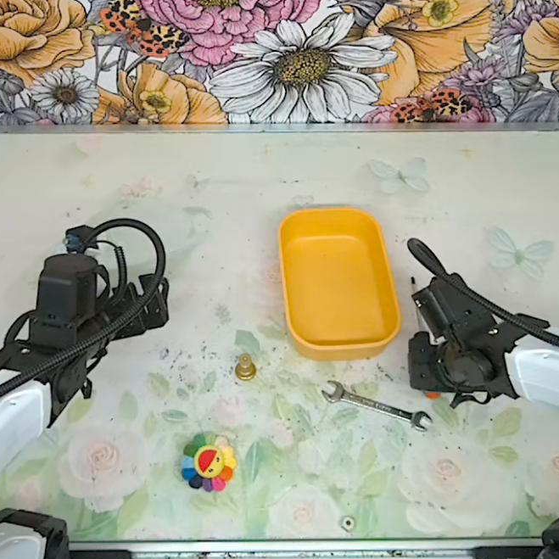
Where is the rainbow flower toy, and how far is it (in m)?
(210, 460), 0.833 m
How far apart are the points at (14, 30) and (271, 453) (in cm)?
80.1
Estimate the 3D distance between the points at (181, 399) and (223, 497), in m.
0.144
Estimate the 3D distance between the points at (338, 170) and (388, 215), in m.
0.125
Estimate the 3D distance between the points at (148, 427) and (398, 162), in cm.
63.7
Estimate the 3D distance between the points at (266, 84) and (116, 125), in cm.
31.8
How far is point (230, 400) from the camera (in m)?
0.900
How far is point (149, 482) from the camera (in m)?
0.834
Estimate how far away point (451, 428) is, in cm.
87.5
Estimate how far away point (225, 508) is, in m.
0.811
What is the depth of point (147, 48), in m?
1.138
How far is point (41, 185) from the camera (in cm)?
115.6
